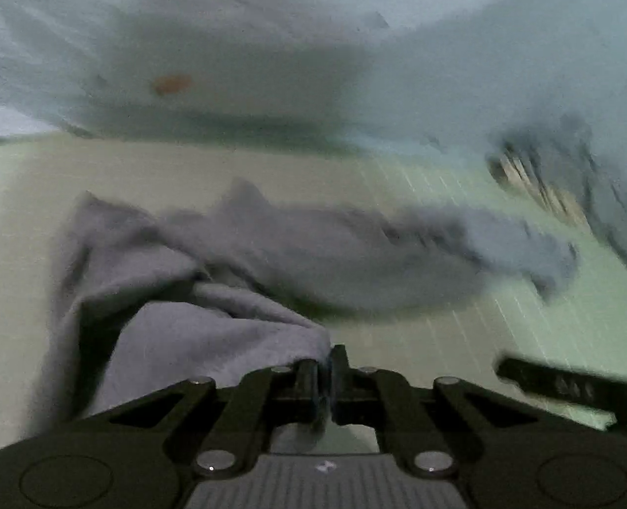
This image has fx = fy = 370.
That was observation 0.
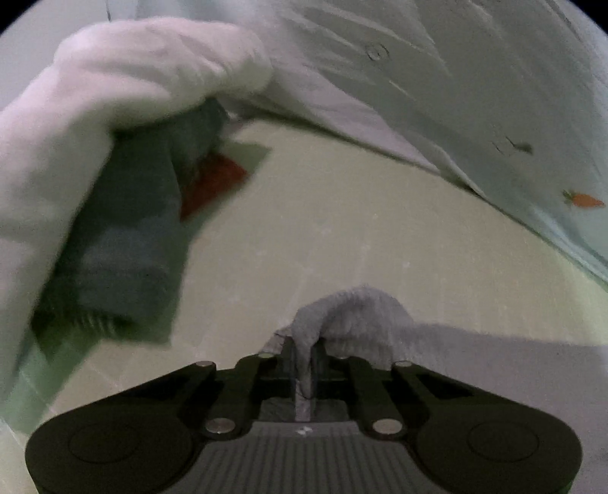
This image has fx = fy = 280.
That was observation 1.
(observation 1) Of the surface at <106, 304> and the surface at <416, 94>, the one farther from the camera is the surface at <416, 94>.
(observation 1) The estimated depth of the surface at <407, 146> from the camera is 0.34 meters.
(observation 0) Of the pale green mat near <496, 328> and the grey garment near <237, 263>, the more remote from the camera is the pale green mat.
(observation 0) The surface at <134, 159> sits 0.49 meters from the camera.
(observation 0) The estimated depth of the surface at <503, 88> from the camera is 0.57 meters.
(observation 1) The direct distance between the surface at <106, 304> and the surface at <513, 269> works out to 0.40 meters.
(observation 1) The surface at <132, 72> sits 0.12 meters from the camera.
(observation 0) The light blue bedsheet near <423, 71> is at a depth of 0.51 meters.
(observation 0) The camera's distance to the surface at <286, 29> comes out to 0.44 meters.
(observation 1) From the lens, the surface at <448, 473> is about 0.04 meters away.
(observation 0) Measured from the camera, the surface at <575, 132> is 0.71 meters away.
